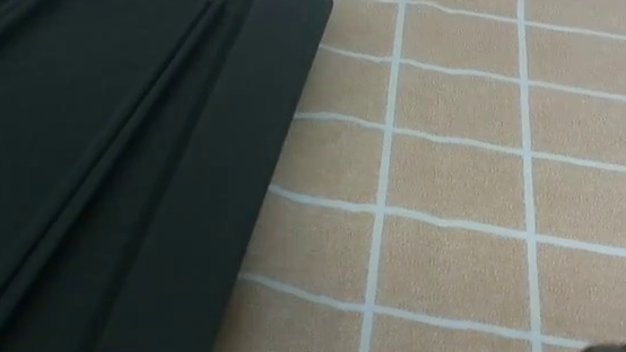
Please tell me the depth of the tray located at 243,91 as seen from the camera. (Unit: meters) Depth: 0.354 m.
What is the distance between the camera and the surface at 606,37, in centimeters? 44.1 cm from the camera.
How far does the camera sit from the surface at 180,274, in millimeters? The camera is 290 mm from the surface at 180,274.
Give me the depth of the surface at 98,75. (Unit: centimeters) About 37.8 cm from the camera.
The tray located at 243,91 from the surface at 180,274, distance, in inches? Somewhere around 3.4 in.
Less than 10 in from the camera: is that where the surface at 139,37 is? nope
